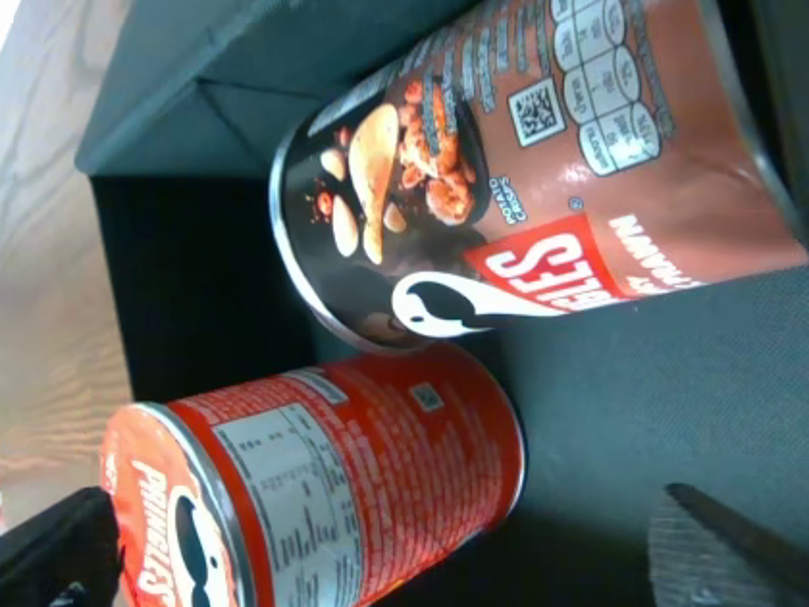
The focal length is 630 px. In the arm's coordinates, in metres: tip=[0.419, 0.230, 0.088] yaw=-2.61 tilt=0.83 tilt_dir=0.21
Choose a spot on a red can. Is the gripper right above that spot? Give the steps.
Red can: pixel (299, 482)
Spot straight below the gripper: (645, 396)
Gap right in the picture: about -0.041 m
Gap up in the picture: about -0.012 m
Picture right, in the arm's axes = (cos(yaw), sin(yaw)) = (cos(-2.61), sin(-2.61)) = (-0.862, -0.507)
Picture up, in the arm's axes = (-sin(yaw), cos(yaw)) = (0.507, -0.862)
Move = gap right * picture right + gap up * picture up = -0.041 * (-0.862, -0.507) + (-0.012) * (0.507, -0.862) = (0.029, 0.031) m
Goal = tip + move = (0.419, 0.230) + (0.029, 0.031) = (0.448, 0.261) m
Length of the move = sqrt(0.029^2 + 0.031^2) = 0.042 m
Lined up (within 0.02 m)? 0.042 >= 0.02, so no
